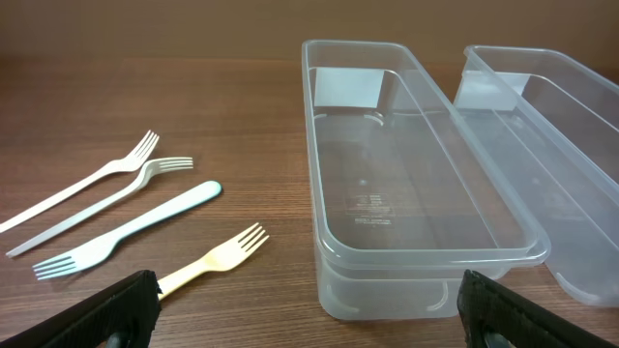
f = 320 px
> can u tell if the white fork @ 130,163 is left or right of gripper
Left
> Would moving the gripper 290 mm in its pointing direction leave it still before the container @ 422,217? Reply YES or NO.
NO
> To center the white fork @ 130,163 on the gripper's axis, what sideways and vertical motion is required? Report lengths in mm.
197 mm to the left, then 66 mm down
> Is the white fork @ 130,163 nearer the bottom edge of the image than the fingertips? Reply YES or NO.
NO
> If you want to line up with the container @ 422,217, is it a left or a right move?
Right
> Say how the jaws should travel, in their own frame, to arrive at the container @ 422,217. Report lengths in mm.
111 mm to the right, then 103 mm down, then 192 mm forward
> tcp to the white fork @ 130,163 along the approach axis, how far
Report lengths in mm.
Approximately 239 mm
